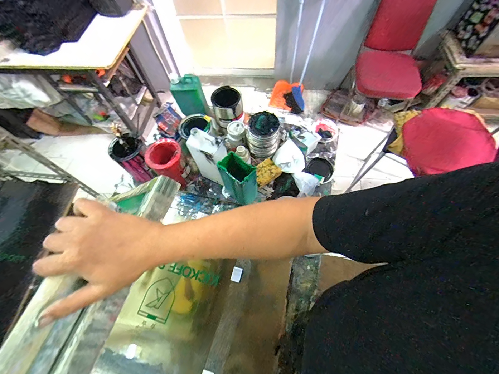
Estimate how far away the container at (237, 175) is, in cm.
65.4
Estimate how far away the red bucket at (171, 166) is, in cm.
71.7
